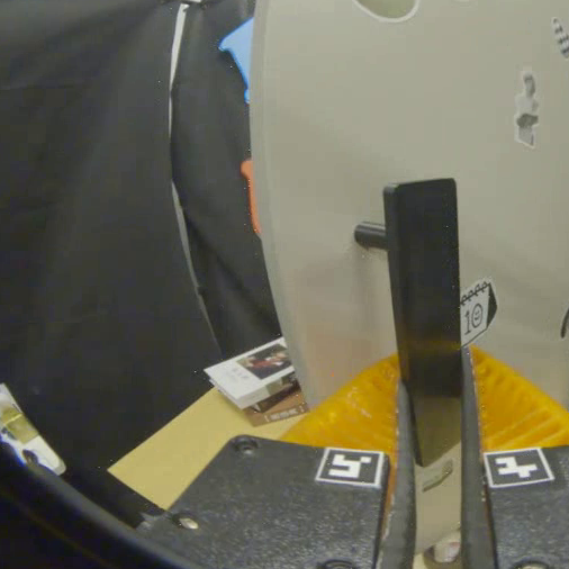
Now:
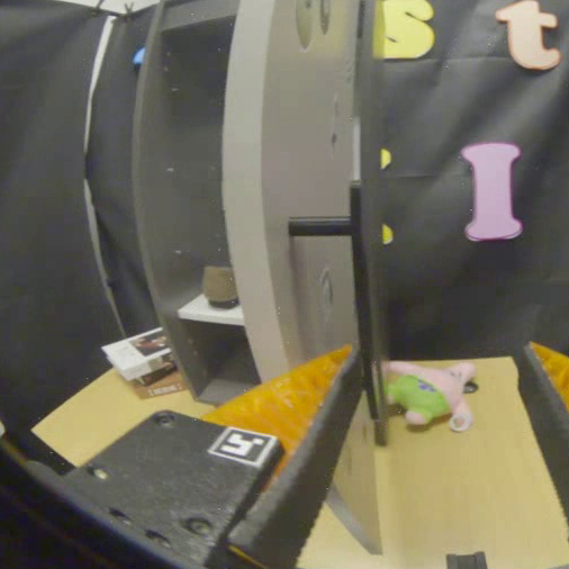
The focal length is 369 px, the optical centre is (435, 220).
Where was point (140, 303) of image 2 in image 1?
[242, 315]
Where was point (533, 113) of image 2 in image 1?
out of view
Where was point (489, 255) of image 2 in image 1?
out of view
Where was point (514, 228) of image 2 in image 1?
out of view
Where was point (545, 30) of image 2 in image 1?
out of view
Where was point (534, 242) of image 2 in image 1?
out of view
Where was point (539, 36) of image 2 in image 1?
out of view
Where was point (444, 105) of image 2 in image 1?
out of view
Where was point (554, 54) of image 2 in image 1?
out of view
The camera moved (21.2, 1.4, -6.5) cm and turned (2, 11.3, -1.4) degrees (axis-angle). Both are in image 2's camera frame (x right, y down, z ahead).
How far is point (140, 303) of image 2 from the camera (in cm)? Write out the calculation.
Match in image 1: (242, 315)
Lens distortion: too large to triangulate
Depth by eye ≈ 94.6 cm
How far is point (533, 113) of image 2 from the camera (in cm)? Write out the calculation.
Match in image 1: out of view, so can't triangulate
Depth by eye ≈ 102.4 cm
